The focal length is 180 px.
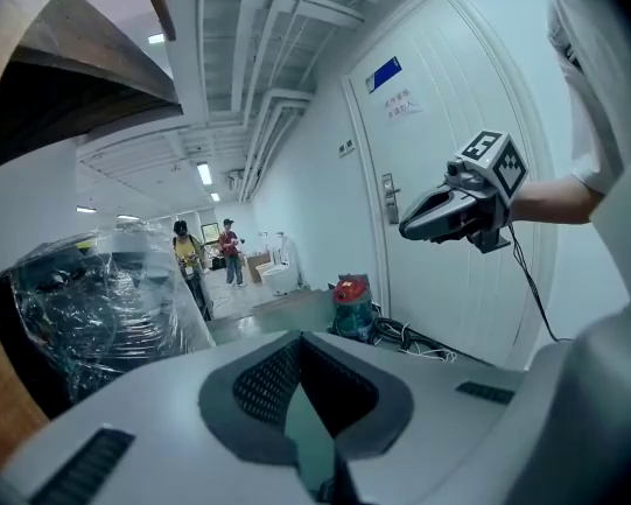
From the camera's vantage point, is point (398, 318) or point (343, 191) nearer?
point (398, 318)

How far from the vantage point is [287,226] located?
3415 millimetres

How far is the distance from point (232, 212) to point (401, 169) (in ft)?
15.81

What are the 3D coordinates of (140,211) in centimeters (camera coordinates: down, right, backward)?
(-121.3, -520.1, -373.5)

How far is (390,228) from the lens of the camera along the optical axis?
4.040ft

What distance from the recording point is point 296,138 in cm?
211.3

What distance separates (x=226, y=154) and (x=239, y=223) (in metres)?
2.13

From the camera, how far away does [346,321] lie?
4.199ft

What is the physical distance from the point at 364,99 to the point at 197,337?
5.839 ft

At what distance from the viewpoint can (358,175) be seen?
1.38 metres

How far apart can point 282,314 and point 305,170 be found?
71.65 inches

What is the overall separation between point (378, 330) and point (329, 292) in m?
1.13

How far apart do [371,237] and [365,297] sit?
50.7 cm

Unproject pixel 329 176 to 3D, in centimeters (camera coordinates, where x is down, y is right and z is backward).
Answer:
(-78.9, 15.4, -174.3)

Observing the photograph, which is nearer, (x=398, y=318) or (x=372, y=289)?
(x=398, y=318)

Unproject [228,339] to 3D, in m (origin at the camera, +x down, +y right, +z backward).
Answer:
(0.864, -0.838, -1.491)

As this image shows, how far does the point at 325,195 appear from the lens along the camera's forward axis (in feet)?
6.26

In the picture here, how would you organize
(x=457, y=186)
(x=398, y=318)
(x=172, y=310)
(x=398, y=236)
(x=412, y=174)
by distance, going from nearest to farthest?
(x=457, y=186)
(x=172, y=310)
(x=412, y=174)
(x=398, y=236)
(x=398, y=318)

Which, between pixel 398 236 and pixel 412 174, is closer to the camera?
pixel 412 174

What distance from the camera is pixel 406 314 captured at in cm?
127.1

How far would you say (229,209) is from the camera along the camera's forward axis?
4708 mm

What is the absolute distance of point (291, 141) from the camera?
2300 millimetres

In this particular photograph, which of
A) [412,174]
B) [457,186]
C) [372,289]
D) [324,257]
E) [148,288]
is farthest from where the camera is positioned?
[324,257]
